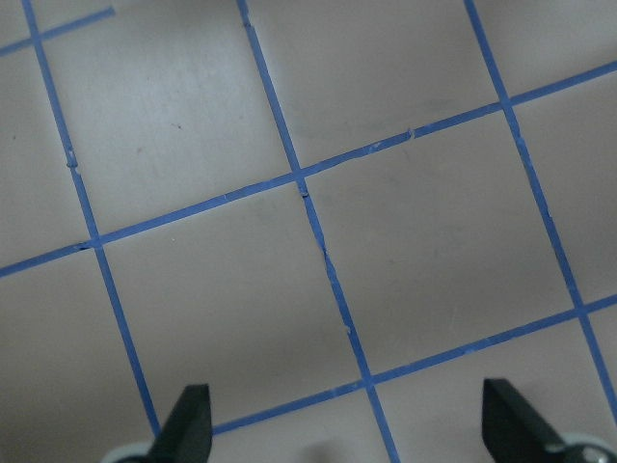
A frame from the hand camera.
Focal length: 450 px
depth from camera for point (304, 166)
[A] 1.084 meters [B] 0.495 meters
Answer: [B] 0.495 meters
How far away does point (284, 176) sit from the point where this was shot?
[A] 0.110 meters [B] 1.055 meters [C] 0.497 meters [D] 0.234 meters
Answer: [C] 0.497 meters
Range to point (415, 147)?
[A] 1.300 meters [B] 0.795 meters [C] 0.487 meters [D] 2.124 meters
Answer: [C] 0.487 meters
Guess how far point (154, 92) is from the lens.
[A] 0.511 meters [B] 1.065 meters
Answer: [A] 0.511 meters
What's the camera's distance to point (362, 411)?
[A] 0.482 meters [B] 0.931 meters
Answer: [A] 0.482 meters
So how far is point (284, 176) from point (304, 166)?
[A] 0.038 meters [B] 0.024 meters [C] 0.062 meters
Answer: [B] 0.024 meters
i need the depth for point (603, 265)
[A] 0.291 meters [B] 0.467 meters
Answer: [B] 0.467 meters
